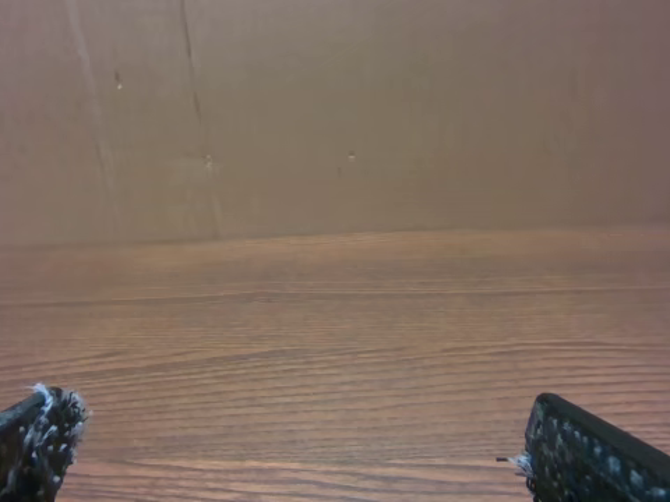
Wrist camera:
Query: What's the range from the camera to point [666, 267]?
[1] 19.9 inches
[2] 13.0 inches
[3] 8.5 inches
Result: 1
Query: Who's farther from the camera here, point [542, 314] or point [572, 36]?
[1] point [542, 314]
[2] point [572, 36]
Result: 2
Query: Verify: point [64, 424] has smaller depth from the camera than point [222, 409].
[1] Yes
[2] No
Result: 1
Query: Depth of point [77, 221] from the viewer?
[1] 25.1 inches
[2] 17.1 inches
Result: 1
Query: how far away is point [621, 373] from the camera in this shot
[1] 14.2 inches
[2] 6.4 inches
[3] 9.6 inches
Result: 1
